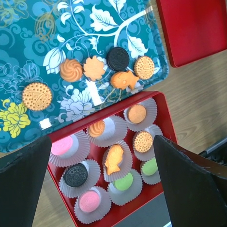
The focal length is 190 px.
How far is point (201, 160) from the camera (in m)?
0.093
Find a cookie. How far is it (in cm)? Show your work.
Location: (113, 159)
Edges: (110, 174), (117, 144)
Apparent span = √((117 − 110)² + (174 − 144)²) = 31 px
Real span ≈ 6.4 cm
Depth = focal length × real span / apparent span = 190 × 6.4 / 31 = 39.2 cm
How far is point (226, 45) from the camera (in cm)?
49.5
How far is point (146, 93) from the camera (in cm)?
36.9
